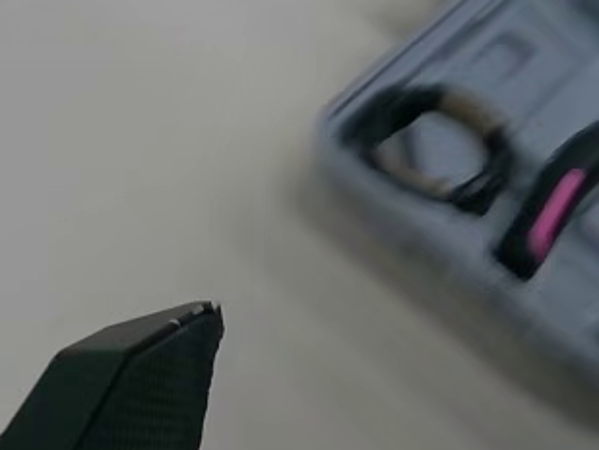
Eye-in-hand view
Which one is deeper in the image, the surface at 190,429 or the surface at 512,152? the surface at 512,152
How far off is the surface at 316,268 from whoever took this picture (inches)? around 8.1 in
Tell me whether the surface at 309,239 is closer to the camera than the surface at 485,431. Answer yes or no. no
